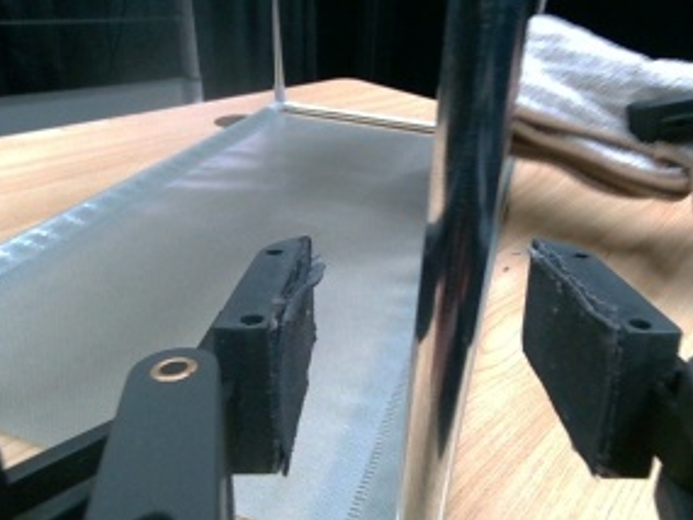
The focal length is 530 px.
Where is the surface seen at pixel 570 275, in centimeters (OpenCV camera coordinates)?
(3.7, 0.3, 8.7)

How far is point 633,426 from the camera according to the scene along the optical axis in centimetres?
7.3

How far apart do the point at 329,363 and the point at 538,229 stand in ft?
0.668

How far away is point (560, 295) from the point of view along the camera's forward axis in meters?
0.087

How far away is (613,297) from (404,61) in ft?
5.168

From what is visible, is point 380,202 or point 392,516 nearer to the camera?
point 392,516

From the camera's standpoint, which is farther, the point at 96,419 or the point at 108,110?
the point at 108,110

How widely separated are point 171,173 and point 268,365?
374mm

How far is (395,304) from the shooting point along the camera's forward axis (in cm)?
28.0

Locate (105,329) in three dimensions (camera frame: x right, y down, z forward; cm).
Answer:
(-11.4, 3.3, 25.4)

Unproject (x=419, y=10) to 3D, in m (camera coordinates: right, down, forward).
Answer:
(0.204, -0.695, 1.443)

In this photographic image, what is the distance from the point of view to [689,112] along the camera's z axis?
10.78 inches

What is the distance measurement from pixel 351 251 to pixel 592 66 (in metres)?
0.182

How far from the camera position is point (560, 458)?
19.9 centimetres

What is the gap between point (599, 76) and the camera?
11.89 inches

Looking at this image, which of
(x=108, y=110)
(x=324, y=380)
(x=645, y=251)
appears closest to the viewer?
(x=324, y=380)

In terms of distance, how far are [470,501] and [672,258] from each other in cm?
24.8

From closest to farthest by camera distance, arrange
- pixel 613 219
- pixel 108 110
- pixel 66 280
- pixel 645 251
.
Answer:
pixel 66 280 < pixel 645 251 < pixel 613 219 < pixel 108 110

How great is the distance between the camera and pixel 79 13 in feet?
5.429

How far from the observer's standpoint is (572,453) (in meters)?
0.202

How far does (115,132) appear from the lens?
0.499m

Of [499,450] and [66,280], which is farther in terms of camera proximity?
[66,280]

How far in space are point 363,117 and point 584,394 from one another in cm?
52.7
